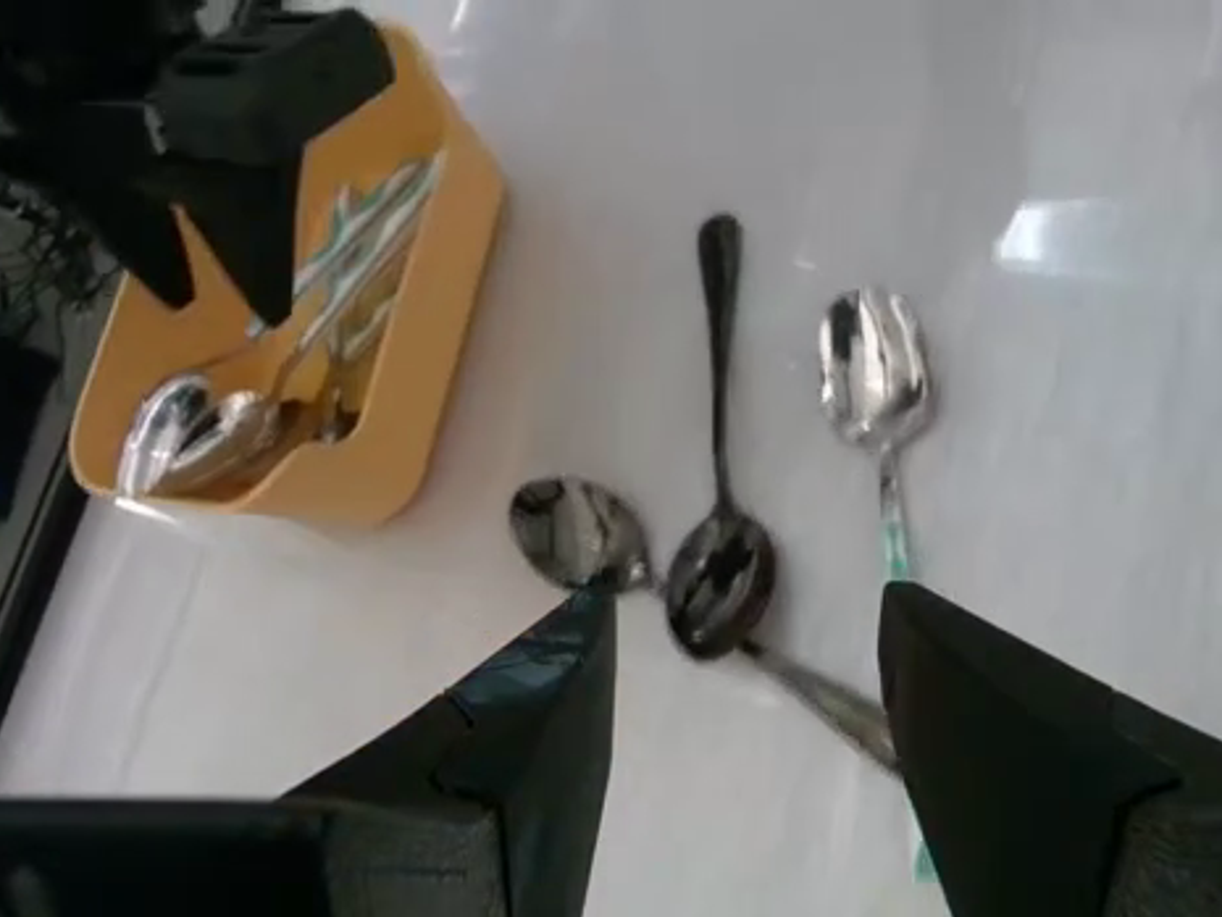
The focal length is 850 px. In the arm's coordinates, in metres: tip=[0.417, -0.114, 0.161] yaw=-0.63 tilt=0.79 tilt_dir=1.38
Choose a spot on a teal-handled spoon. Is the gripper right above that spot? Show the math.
Teal-handled spoon: at (876, 395)
Where the gripper would land: (911, 721)
Gap right in the picture ≈ 0.001 m
Gap up in the picture ≈ 0.101 m
Picture right, in the arm's axes = (cos(yaw), sin(yaw)) = (cos(-0.63), sin(-0.63)) = (0.808, -0.589)
Picture up, in the arm's axes = (-sin(yaw), cos(yaw)) = (0.589, 0.808)
Move = gap right × picture right + gap up × picture up = 0.001 × (0.808, -0.589) + 0.101 × (0.589, 0.808) = (0.060, 0.081) m
Goal = tip + move = (0.417, -0.114) + (0.060, 0.081) = (0.477, -0.033) m
Length of the move = √(0.060² + 0.081²) = 0.101 m
Lined up (within 0.02 m)? 0.101 ≥ 0.02, so no
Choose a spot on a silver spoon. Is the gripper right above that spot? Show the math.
Silver spoon: at (574, 529)
Where the gripper would land: (911, 721)
Gap right in the picture ≈ -0.110 m
Gap up in the picture ≈ 0.069 m
Picture right, in the arm's axes = (cos(yaw), sin(yaw)) = (cos(-0.63), sin(-0.63)) = (0.808, -0.589)
Picture up, in the arm's axes = (-sin(yaw), cos(yaw)) = (0.589, 0.808)
Move = gap right × picture right + gap up × picture up = -0.110 × (0.808, -0.589) + 0.069 × (0.589, 0.808) = (-0.048, 0.121) m
Goal = tip + move = (0.417, -0.114) + (-0.048, 0.121) = (0.369, 0.007) m
Length of the move = √((-0.048)² + 0.121²) = 0.130 m
Lined up (within 0.02 m)? 0.130 ≥ 0.02, so no
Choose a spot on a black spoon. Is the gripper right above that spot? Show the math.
Black spoon: at (718, 419)
Where the gripper would land: (911, 721)
Gap right in the picture ≈ -0.058 m
Gap up in the picture ≈ 0.108 m
Picture right, in the arm's axes = (cos(yaw), sin(yaw)) = (cos(-0.63), sin(-0.63)) = (0.808, -0.589)
Picture up, in the arm's axes = (-sin(yaw), cos(yaw)) = (0.589, 0.808)
Move = gap right × picture right + gap up × picture up = -0.058 × (0.808, -0.589) + 0.108 × (0.589, 0.808) = (0.017, 0.121) m
Goal = tip + move = (0.417, -0.114) + (0.017, 0.121) = (0.434, 0.007) m
Length of the move = √(0.017² + 0.121²) = 0.122 m
Lined up (within 0.02 m)? 0.122 ≥ 0.02, so no
